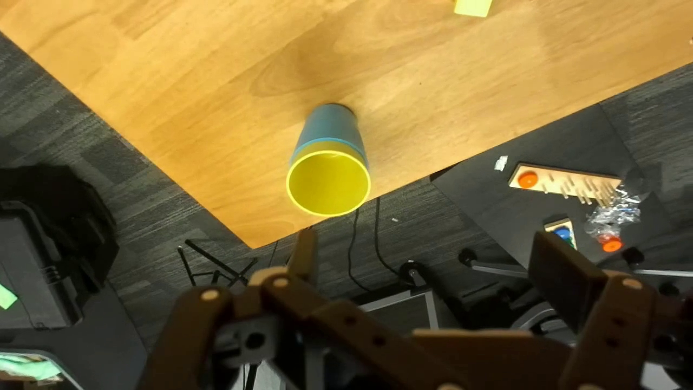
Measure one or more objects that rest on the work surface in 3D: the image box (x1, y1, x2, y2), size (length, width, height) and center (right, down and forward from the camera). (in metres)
- blue cup: [291, 103, 368, 166]; [0.066, 0.022, 0.083]; [-0.016, -0.072, 0.396] m

